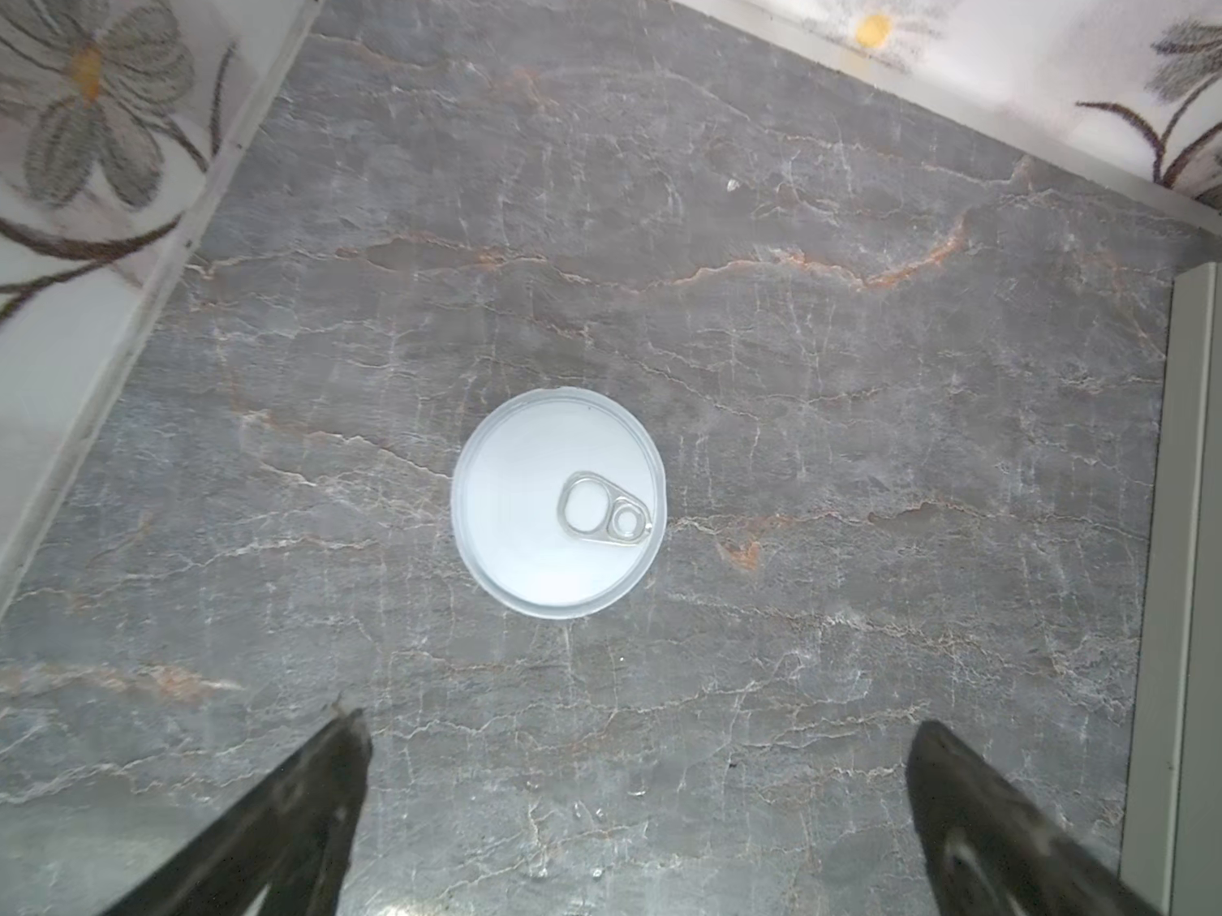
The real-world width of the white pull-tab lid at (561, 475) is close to 7 centimeters.
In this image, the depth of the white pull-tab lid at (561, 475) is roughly 19 centimeters.
